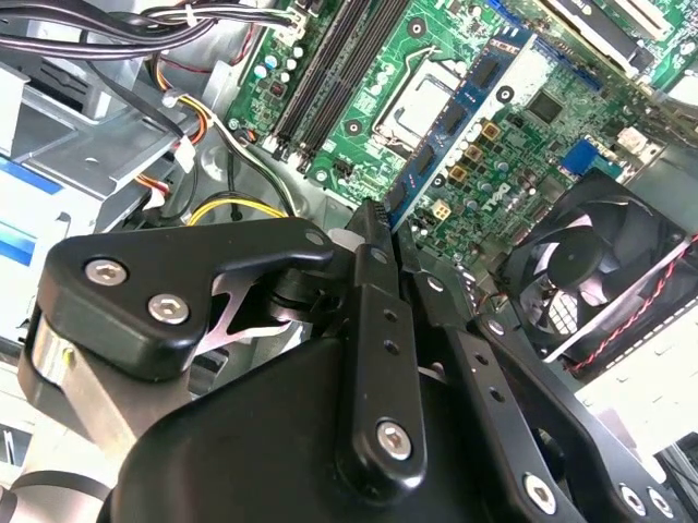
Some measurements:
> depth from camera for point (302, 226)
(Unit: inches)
Around 4.7 in.
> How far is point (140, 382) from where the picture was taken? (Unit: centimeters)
Around 7.2 cm.
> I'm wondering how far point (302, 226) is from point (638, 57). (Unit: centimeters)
Around 21.0 cm.
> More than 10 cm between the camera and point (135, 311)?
No.
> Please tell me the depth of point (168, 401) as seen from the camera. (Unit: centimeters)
Around 7.1 cm.
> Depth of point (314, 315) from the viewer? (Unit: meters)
Around 0.115 m.
